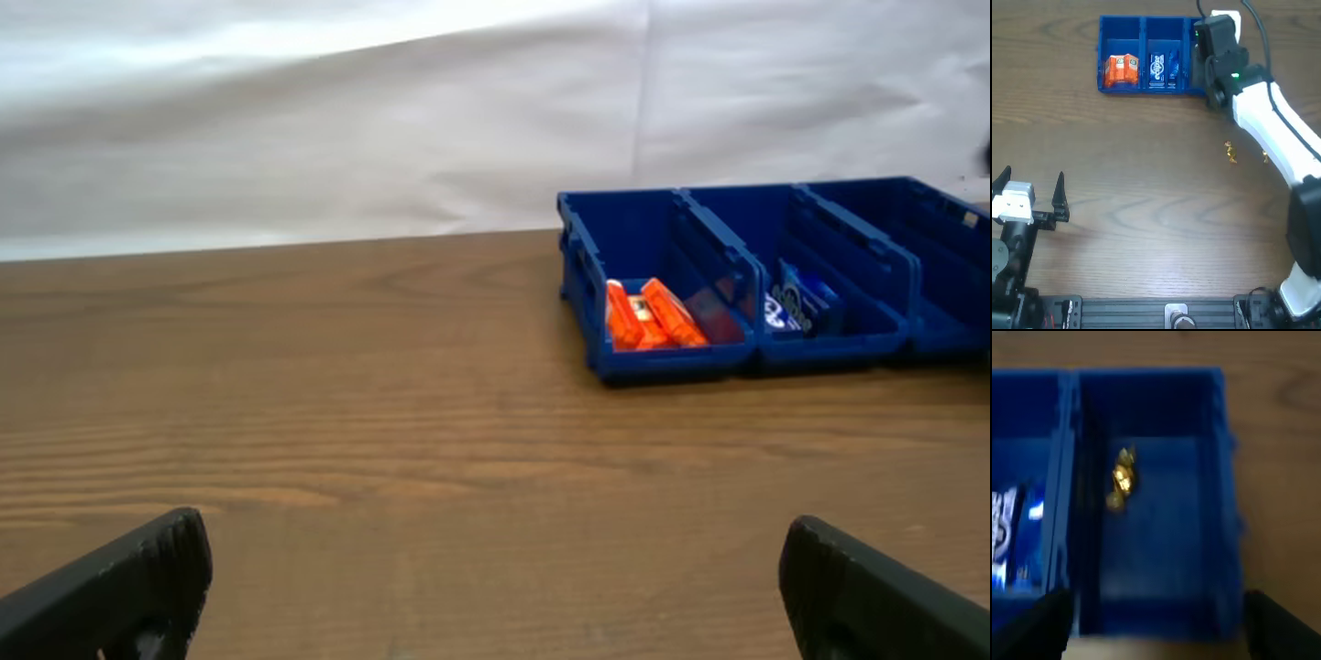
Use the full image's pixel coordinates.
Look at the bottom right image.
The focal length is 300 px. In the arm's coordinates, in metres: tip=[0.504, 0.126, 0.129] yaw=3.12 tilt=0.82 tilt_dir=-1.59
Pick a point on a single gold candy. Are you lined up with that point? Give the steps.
Single gold candy: at (1120, 476)
Going straight down, the gripper lands at: (1160, 595)
Error right in the image: about -0.035 m
Error up in the image: about 0.090 m
Image right, in the arm's axes = (cos(yaw), sin(yaw)) = (cos(3.12), sin(3.12)) = (-1.000, 0.022)
Image up, in the arm's axes = (-sin(yaw), cos(yaw)) = (-0.022, -1.000)
Move = error right * image right + error up * image up = -0.035 * (-1.000, 0.022) + 0.090 * (-0.022, -1.000) = (0.033, -0.091) m
Target = tip + move = (0.504, 0.126) + (0.033, -0.091) = (0.537, 0.035) m
Length of the move = sqrt(0.033^2 + (-0.091)^2) = 0.097 m
Lined up (within 0.02 m)? 0.097 >= 0.02, so no
